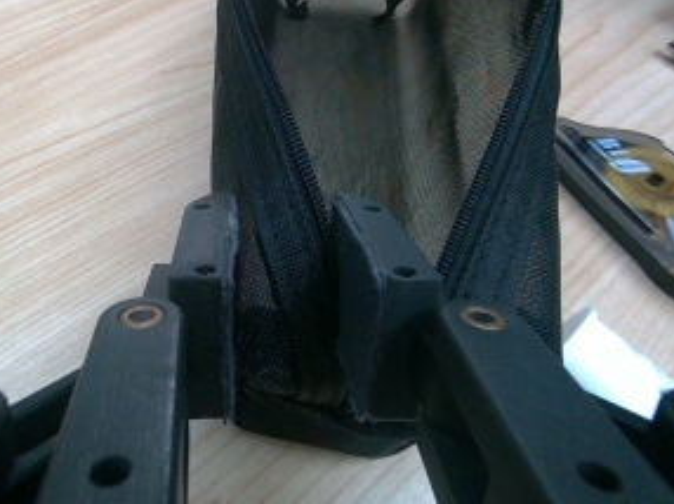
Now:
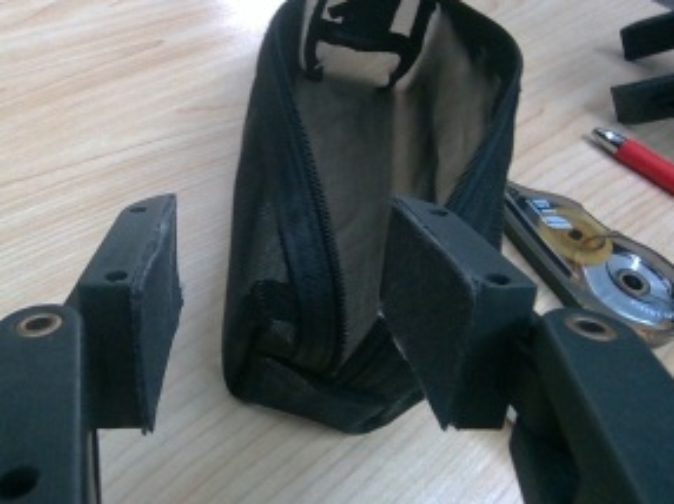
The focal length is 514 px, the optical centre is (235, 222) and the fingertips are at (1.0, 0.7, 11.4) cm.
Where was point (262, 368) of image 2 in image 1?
[259, 401]
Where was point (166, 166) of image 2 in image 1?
[148, 140]
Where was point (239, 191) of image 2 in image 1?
[217, 174]
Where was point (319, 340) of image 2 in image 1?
[325, 372]
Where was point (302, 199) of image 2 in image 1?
[283, 182]
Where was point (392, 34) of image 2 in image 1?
out of view
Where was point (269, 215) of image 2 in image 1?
[247, 210]
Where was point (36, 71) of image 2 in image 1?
out of view
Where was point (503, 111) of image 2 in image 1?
[541, 28]
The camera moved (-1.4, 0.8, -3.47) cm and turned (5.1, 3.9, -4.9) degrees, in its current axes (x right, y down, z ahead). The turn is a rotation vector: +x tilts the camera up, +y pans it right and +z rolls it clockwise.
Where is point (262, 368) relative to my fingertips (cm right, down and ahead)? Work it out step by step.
In image 1: (259, 401)
Lens distortion: small
With the camera's turn undone = (259, 401) rotated by (-5.1, -3.9, 4.9) degrees = (206, 454)
Shift in y = 454 - 368 = 86 px
Pixels from centre = 454 - 222 = 232 px
Depth = (focal length * move down - pixels from centre * move ahead) / shift = (514 * 0.8 - 232 * (-3.47)) / 86 = (411.2 - (-805.04)) / 86 = 1216.24 / 86 = 14.1 cm
Right of the camera = (x - centre x) * depth / focal length = (262 - 235) * 14.1 / 514 = 0.7 cm
Down from the camera = (y - centre y) * depth / focal length = (368 - 222) * 14.1 / 514 = 4.0 cm
Offset = (right, down, depth) - fingertips = (0.7, 4.0, 14.1) - (1.0, 0.7, 11.4) = (-0.3, 3.3, 2.7) cm
Between the fingers? no
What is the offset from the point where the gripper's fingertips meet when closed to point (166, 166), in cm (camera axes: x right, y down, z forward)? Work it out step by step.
In image 1: (148, 140)
Lens distortion: small
With the camera's turn undone = (148, 140) rotated by (-5.1, -3.9, 4.9) degrees = (118, 177)
Shift in x = 118 - 166 = -48 px
Pixels from centre = 118 - 235 = -117 px
Depth = (focal length * move right - pixels from centre * move ahead) / shift = (514 * (-1.4) - (-117) * (-3.47)) / (-48) = (-719.6 - 405.99) / (-48) = -1125.59 / (-48) = 23.4 cm
Right of the camera = (x - centre x) * depth / focal length = (166 - 235) * 23.4 / 514 = -3.1 cm
Down from the camera = (y - centre y) * depth / focal length = (166 - 222) * 23.4 / 514 = -2.5 cm
Offset = (right, down, depth) - fingertips = (-3.1, -2.5, 23.4) - (1.0, 0.7, 11.4) = (-4.1, -3.2, 12.0) cm
Between the fingers? no
